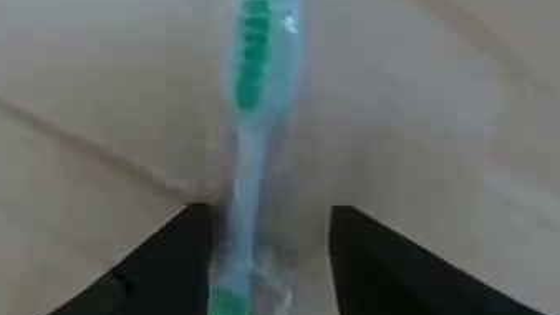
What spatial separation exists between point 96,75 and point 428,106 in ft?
0.217

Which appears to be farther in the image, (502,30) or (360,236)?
(502,30)

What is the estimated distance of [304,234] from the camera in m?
0.112

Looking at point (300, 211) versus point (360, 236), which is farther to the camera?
point (300, 211)

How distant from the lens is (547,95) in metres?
0.115

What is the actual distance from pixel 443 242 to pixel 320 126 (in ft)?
0.117

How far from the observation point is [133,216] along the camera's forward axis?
0.106 metres

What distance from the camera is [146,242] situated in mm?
85

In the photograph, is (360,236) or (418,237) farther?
(418,237)

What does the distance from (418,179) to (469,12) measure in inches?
1.37

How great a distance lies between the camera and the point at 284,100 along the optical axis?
0.351 feet

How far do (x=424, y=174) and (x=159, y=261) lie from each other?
0.198ft

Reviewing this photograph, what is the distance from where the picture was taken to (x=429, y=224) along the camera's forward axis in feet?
0.379

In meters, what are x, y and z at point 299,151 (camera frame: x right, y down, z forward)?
(0.003, -0.001, 0.109)

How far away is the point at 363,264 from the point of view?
8.6cm

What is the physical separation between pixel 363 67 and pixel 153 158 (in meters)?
0.045

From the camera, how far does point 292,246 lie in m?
0.112

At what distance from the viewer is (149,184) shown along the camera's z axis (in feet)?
0.347

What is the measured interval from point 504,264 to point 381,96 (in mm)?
44

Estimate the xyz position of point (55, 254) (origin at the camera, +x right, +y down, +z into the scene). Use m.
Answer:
(-0.045, 0.020, 0.105)

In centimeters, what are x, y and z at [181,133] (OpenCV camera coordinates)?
(-2.0, -0.5, 10.5)
